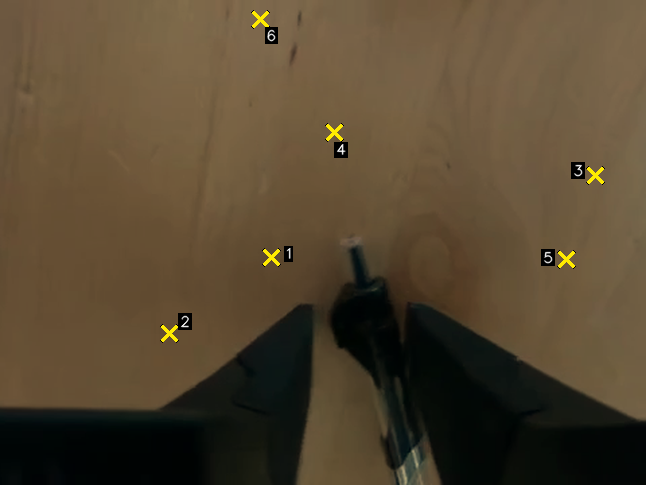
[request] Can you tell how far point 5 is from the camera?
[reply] 4.3 inches
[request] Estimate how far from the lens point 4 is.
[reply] 4.0 inches
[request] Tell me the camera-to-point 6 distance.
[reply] 3.8 inches
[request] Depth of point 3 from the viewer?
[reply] 4.2 inches
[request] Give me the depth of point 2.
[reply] 4.2 inches
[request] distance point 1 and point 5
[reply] 2.9 inches
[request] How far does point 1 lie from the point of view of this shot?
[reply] 4.1 inches
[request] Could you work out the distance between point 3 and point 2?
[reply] 4.3 inches
